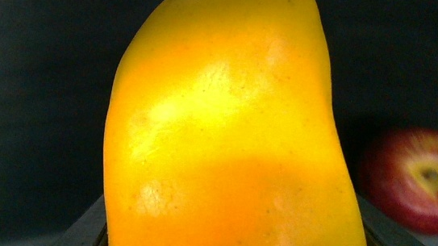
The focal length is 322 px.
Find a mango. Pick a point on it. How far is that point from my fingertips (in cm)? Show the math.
Where the fingertips would meet: at (219, 178), depth ≈ 10.0 cm
Mango: at (227, 142), depth ≈ 6.3 cm
Forward = object depth - fingertip depth = 6.3 - 10.0 = -3.7 cm
Right of the fingertips ≈ -0.1 cm
Down from the fingertips ≈ -1.5 cm
Straight-line distance = √(forward² + right² + down²) = √((-3.7)² + (-0.1)² + (-1.5)²) = 4.0 cm
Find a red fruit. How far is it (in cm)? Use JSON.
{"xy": [411, 178], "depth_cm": 20.9}
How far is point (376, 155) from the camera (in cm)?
22.5
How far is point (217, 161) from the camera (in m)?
0.062
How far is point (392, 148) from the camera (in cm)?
22.0
